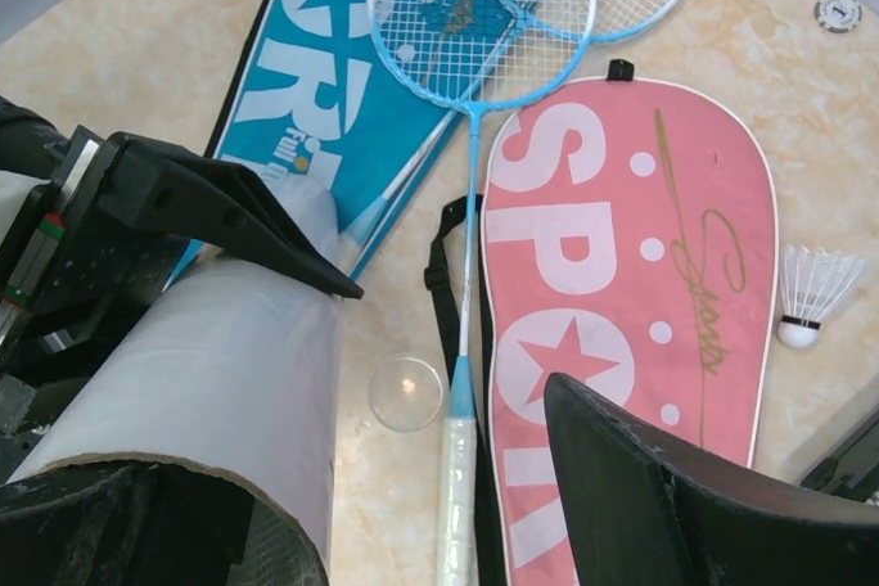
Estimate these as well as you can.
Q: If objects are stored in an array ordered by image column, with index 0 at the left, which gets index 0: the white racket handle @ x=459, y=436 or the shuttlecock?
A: the white racket handle
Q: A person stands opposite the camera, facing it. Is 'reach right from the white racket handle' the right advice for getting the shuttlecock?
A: no
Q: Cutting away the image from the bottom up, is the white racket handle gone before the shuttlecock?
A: yes
